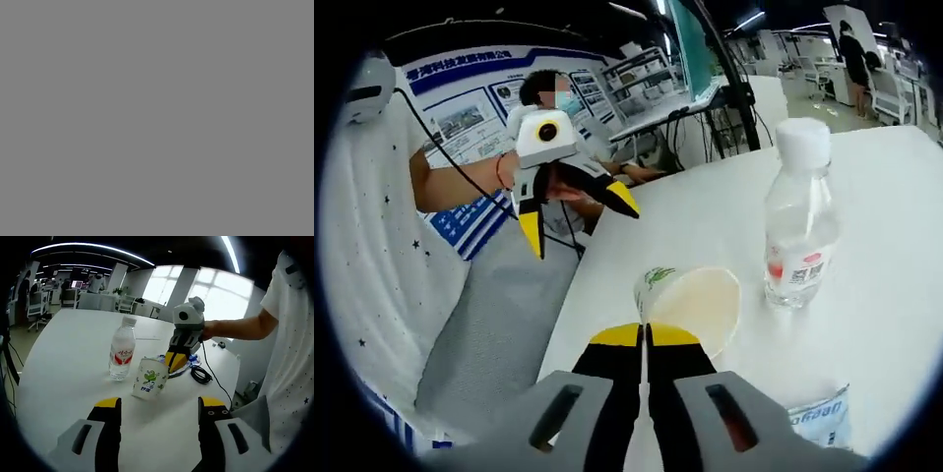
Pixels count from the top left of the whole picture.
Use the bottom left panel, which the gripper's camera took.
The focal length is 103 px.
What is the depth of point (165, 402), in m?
0.27
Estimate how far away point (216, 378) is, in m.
0.51
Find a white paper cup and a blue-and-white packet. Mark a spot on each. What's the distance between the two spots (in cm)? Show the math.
White paper cup: at (148, 379), depth ≈ 18.9 cm
Blue-and-white packet: at (194, 359), depth ≈ 56.7 cm
Offset in the image plane ≈ 21.6 cm
Depth offset = 56.7 - 18.9 = 37.8 cm
Distance = sqrt(offset in the image plane^2 + depth offset^2) = sqrt(21.6^2 + 37.8^2) = 43.5 cm
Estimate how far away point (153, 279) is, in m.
3.74
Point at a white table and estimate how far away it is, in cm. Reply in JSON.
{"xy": [73, 359], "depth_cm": 24.8}
